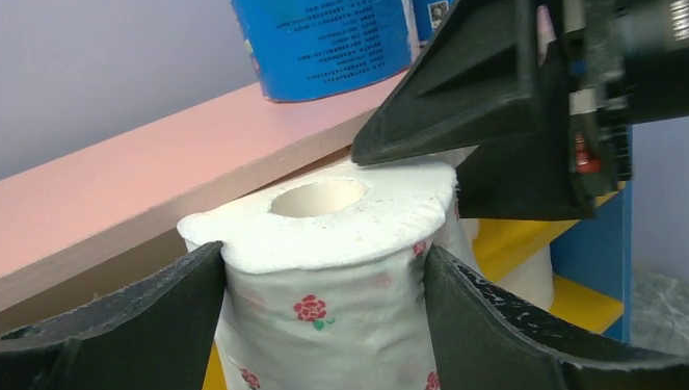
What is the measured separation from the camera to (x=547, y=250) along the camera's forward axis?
408 millimetres

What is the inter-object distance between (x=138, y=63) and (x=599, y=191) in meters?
0.351

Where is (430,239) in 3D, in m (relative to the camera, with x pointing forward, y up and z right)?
(0.141, -0.014, 0.027)

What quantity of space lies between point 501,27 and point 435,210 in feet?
0.241

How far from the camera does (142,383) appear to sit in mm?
85

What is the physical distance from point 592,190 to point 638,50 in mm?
59

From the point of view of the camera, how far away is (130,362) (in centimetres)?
8.0

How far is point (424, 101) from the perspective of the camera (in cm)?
17.5

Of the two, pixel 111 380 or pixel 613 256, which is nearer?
pixel 111 380

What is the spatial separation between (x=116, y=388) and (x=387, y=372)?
0.090 meters

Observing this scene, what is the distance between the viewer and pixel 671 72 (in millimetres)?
155

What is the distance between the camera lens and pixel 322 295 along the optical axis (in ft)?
0.433

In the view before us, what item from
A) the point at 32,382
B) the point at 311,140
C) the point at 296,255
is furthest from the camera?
the point at 311,140

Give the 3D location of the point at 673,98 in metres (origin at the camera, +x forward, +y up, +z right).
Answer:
(0.161, 0.035, 0.119)

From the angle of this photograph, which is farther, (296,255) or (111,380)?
(296,255)

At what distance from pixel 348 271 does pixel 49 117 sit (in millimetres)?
324

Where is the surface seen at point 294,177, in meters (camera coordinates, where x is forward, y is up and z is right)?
(0.202, 0.008, -0.022)

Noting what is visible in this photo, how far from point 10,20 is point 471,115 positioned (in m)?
0.343

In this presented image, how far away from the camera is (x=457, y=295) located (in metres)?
0.107

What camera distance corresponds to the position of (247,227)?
15.8 cm

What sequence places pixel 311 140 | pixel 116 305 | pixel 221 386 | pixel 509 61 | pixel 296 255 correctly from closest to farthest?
pixel 116 305, pixel 296 255, pixel 509 61, pixel 311 140, pixel 221 386

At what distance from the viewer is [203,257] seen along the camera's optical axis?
0.412 ft

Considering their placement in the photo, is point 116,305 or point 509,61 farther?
point 509,61
